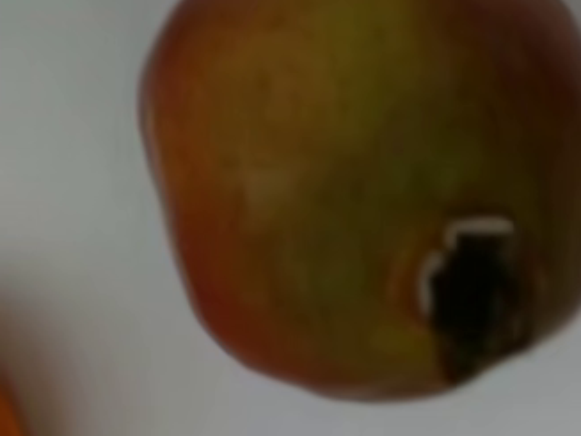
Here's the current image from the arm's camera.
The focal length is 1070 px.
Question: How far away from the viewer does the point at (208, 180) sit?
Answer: 15.9 cm.

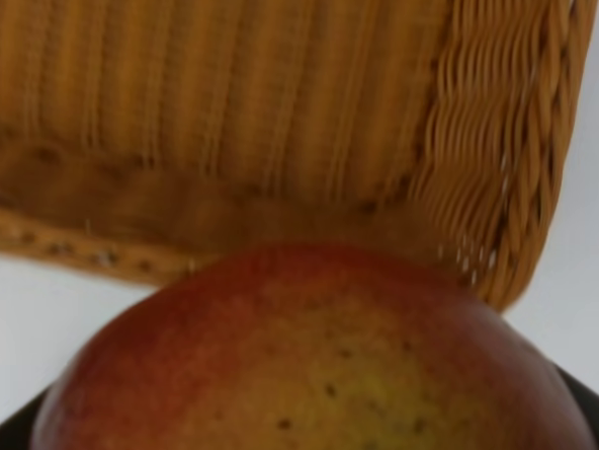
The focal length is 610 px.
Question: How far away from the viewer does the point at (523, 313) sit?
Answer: 26.2 cm.

